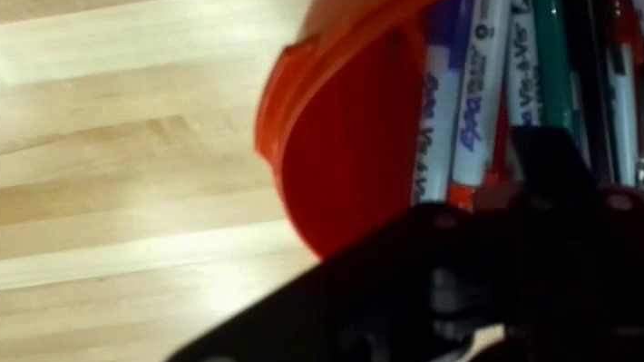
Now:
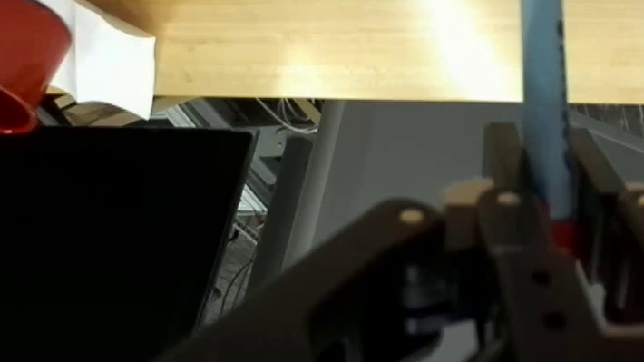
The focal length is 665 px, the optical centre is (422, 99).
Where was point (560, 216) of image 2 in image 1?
on the gripper
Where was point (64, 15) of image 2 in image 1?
out of view
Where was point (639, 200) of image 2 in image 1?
on the gripper
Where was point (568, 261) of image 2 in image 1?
on the gripper
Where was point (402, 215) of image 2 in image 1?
on the gripper
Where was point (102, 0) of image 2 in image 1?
out of view
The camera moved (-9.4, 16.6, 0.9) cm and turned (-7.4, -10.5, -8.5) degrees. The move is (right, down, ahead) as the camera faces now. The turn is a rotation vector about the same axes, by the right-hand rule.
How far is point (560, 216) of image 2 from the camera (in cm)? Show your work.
Same point in image 1: it moves with the camera, so can't triangulate
Depth ≈ 14.6 cm
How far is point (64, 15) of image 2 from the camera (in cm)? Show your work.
Same point in image 1: out of view, so can't triangulate
Depth ≈ 52.1 cm
